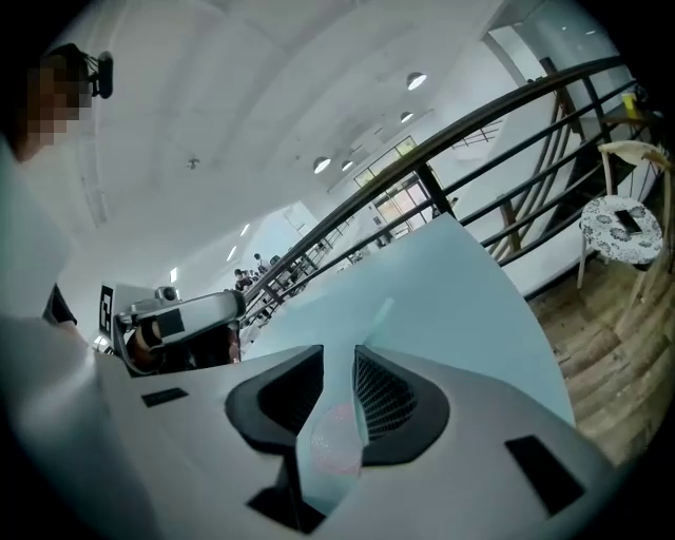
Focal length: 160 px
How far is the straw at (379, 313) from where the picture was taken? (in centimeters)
About 42 centimeters from the camera.
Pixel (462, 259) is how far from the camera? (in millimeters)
Approximately 330 millimeters.
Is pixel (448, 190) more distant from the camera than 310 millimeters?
Yes
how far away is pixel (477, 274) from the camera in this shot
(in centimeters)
27 centimeters or so.
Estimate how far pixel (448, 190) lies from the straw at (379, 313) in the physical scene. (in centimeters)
Close to 66 centimeters.
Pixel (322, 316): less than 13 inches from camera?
No
